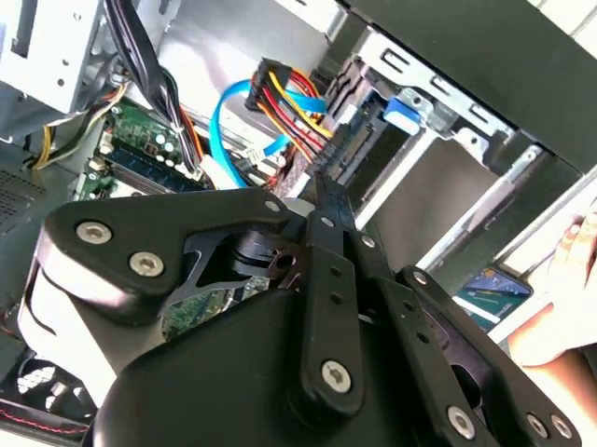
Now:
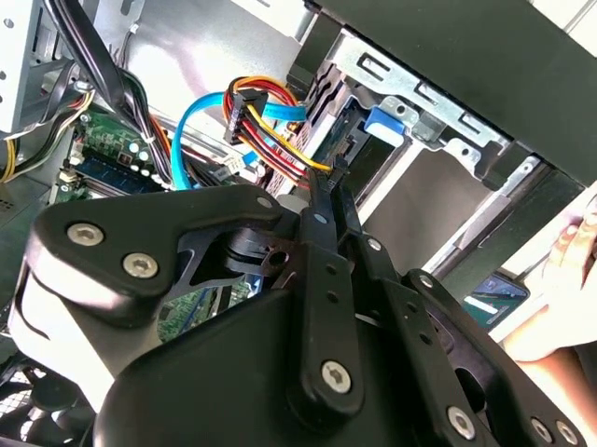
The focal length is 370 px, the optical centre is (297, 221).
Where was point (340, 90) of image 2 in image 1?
[361, 84]
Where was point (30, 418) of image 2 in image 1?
[53, 393]
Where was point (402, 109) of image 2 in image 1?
[418, 100]
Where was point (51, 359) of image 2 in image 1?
on the gripper
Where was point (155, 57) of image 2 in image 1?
[183, 54]
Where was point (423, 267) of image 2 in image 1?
[434, 248]
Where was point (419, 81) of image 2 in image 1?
[434, 74]
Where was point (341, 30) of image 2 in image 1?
[367, 27]
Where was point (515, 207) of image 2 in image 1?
[519, 192]
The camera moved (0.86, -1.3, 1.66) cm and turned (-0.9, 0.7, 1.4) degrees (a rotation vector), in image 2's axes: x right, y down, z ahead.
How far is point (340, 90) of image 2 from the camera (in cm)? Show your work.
Match in image 1: (361, 84)
Lens distortion: small
With the camera's turn undone = (361, 84) rotated by (0.9, -0.7, -1.4) degrees = (353, 76)
Shift in y = 76 − 90 = -14 px
Pixels from centre = 76 − 221 = -145 px
Depth = (focal length × move down − pixels from centre × move ahead) / shift = (370 × (-1.3) − (-145) × 1.66) / (-14) = (-481 − (-240.7)) / (-14) = -240.3 / (-14) = 17.2 cm
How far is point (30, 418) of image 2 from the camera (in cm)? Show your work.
Match in image 1: (53, 393)
Lens distortion: small
With the camera's turn undone = (53, 393) rotated by (0.9, -0.7, -1.4) degrees = (53, 393)
Shift in y = 393 − 418 = -25 px
Pixels from centre = 393 − 221 = 172 px
Depth = (focal length × move down − pixels from centre × move ahead) / shift = (370 × (-1.3) − 172 × 1.66) / (-25) = (-481 − 285.52) / (-25) = -766.52 / (-25) = 30.7 cm
